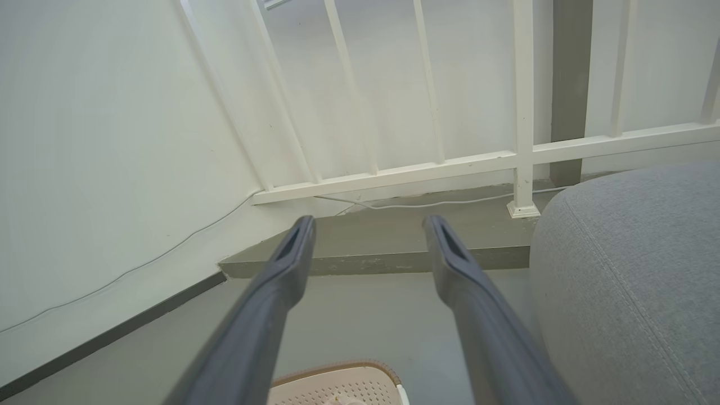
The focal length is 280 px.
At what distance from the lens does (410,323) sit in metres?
0.638

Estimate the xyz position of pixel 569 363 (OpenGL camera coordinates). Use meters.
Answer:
(0.244, -0.189, -0.310)

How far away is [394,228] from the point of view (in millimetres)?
871

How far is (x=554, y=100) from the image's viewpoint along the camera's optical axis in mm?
805

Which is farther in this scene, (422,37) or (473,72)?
(473,72)

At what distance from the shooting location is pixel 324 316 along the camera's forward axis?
727 mm

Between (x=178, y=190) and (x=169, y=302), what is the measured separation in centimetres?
39.9

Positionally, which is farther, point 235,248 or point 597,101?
point 235,248

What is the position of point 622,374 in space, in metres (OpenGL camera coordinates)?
(0.220, -0.145, -0.217)

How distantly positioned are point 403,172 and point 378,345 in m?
0.440

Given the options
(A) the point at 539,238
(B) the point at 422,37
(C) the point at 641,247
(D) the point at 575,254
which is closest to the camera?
(C) the point at 641,247

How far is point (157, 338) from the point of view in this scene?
0.821m

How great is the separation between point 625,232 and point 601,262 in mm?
43

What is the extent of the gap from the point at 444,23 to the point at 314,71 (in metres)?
0.426

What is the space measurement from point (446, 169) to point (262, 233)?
27.45 inches

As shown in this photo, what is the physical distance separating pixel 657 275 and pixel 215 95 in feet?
3.288

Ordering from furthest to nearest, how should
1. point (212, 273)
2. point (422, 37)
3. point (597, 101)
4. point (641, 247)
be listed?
point (212, 273) > point (597, 101) > point (422, 37) > point (641, 247)

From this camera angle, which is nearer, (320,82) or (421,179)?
(421,179)

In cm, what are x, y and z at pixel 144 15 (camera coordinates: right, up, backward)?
(-57.5, 49.6, -69.3)

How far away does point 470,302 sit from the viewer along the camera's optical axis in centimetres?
7.1

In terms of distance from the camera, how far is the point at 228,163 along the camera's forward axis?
0.897m

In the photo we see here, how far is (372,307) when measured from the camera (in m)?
0.712

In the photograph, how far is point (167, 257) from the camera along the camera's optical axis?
2.897 ft
